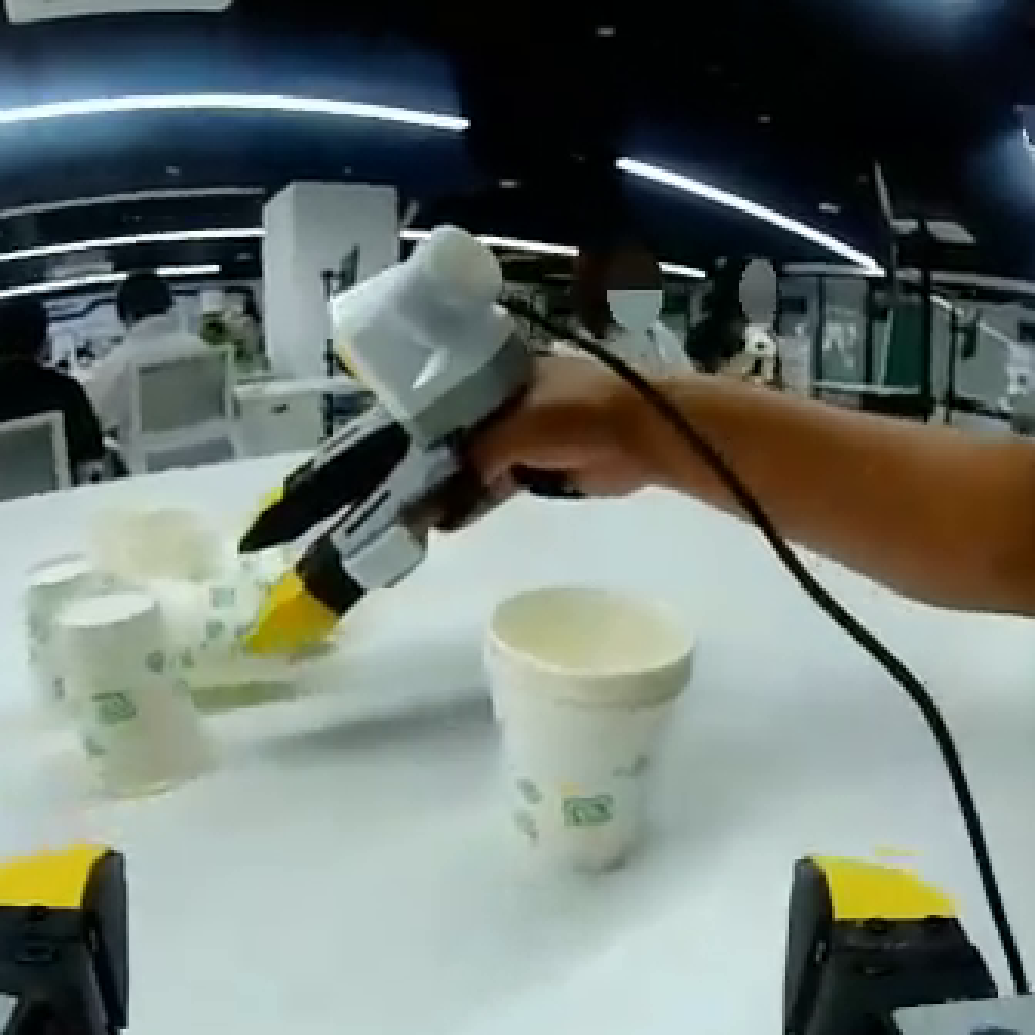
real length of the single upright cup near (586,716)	0.10 meters
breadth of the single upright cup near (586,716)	0.06 meters
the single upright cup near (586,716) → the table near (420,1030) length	0.11 meters
